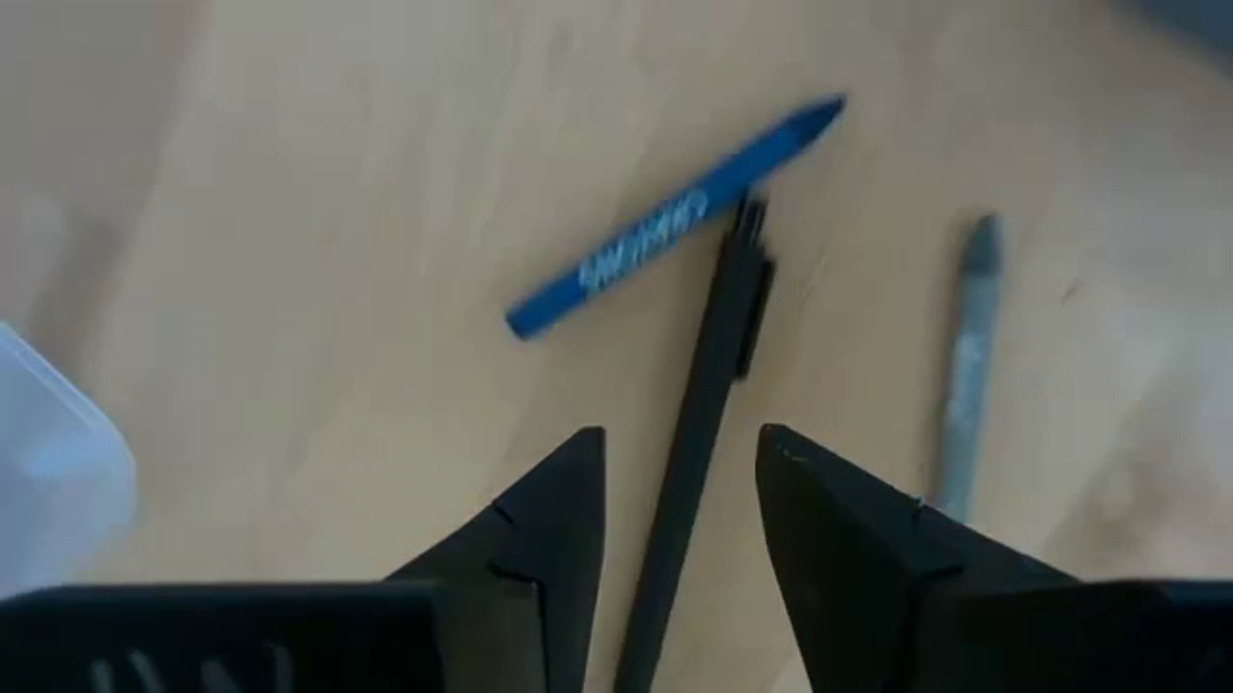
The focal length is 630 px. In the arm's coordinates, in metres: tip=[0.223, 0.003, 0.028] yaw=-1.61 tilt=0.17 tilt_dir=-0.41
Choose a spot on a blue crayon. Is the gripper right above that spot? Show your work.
Blue crayon: at (673, 220)
Where the gripper would land: (655, 401)
Error right in the image ~ 0.003 m
Error up in the image ~ 0.042 m
Image right, in the arm's axes = (cos(yaw), sin(yaw)) = (cos(-1.61), sin(-1.61)) = (-0.039, -0.999)
Image up, in the arm's axes = (-sin(yaw), cos(yaw)) = (0.999, -0.039)
Move = error right * image right + error up * image up = 0.003 * (-0.039, -0.999) + 0.042 * (0.999, -0.039) = (0.042, -0.005) m
Target = tip + move = (0.223, 0.003) + (0.042, -0.005) = (0.265, -0.002) m
Length of the move = sqrt(0.042**2 + (-0.005)**2) = 0.042 m
Lined up (within 0.02 m)? 0.042 >= 0.02, so no
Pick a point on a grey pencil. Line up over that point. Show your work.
Grey pencil: at (971, 366)
Where the gripper would land: (655, 401)
Error right in the image ~ 0.077 m
Error up in the image ~ 0.007 m
Image right, in the arm's axes = (cos(yaw), sin(yaw)) = (cos(-1.61), sin(-1.61)) = (-0.039, -0.999)
Image up, in the arm's axes = (-sin(yaw), cos(yaw)) = (0.999, -0.039)
Move = error right * image right + error up * image up = 0.077 * (-0.039, -0.999) + 0.007 * (0.999, -0.039) = (0.004, -0.077) m
Target = tip + move = (0.223, 0.003) + (0.004, -0.077) = (0.227, -0.074) m
Length of the move = sqrt(0.004**2 + (-0.077)**2) = 0.077 m
Lined up before moving (within 0.02 m)? 0.077 >= 0.02, so no
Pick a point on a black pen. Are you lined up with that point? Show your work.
Black pen: at (711, 385)
Where the gripper would land: (655, 401)
Error right in the image ~ 0.013 m
Error up in the image ~ 0.004 m
Image right, in the arm's axes = (cos(yaw), sin(yaw)) = (cos(-1.61), sin(-1.61)) = (-0.039, -0.999)
Image up, in the arm's axes = (-sin(yaw), cos(yaw)) = (0.999, -0.039)
Move = error right * image right + error up * image up = 0.013 * (-0.039, -0.999) + 0.004 * (0.999, -0.039) = (0.003, -0.013) m
Target = tip + move = (0.223, 0.003) + (0.003, -0.013) = (0.226, -0.010) m
Length of the move = sqrt(0.003**2 + (-0.013)**2) = 0.013 m
Lined up (within 0.02 m)? 0.013 < 0.02, so yes
